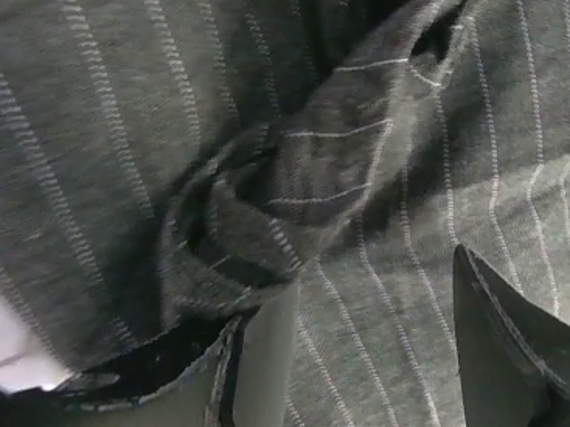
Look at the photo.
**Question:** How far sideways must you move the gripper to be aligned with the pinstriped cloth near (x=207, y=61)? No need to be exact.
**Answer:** Left 3 centimeters

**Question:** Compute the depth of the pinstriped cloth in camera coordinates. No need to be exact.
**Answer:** About 11 centimeters

